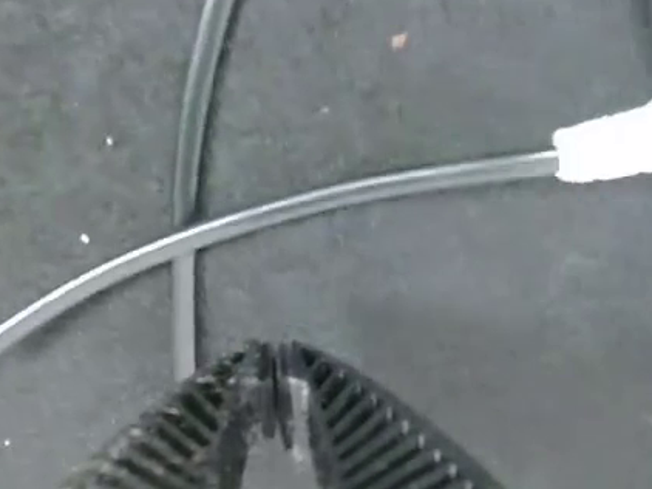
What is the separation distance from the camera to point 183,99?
0.435ft

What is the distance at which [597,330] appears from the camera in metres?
0.151

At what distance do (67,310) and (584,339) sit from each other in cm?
11.3

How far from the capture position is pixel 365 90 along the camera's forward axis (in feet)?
0.428

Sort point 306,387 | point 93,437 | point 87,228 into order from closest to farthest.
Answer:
point 306,387
point 87,228
point 93,437

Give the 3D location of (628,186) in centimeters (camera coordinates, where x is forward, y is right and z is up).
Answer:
(13.7, 5.9, 1.1)

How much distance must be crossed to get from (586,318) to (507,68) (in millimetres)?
57

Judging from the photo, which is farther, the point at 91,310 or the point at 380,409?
the point at 91,310

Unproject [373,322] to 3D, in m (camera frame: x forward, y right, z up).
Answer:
(0.152, 0.010, -0.017)

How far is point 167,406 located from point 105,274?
5.0 cm

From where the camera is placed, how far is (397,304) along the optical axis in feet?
0.492

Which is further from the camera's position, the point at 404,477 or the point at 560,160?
the point at 560,160

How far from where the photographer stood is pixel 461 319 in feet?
0.496

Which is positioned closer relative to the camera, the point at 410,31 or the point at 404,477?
the point at 404,477

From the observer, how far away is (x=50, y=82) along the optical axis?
13.2 cm

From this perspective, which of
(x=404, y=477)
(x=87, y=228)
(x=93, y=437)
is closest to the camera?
(x=404, y=477)

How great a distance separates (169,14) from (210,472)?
0.079 m

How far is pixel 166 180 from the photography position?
0.140 metres

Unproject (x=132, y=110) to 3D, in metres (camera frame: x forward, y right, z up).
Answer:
(0.134, -0.037, 0.025)

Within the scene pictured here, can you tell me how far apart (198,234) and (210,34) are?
0.131 ft

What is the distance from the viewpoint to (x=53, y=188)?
0.463 ft

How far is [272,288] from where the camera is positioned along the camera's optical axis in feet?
0.489
